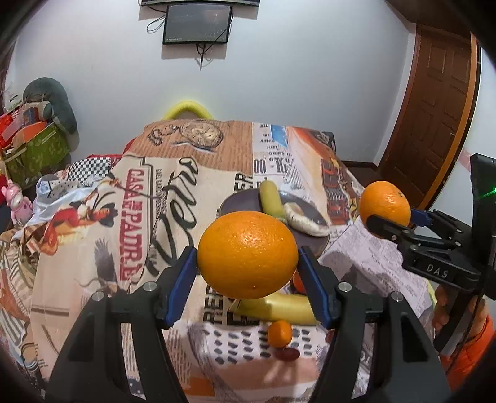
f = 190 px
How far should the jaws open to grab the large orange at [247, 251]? 58 mm
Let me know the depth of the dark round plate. 360 mm
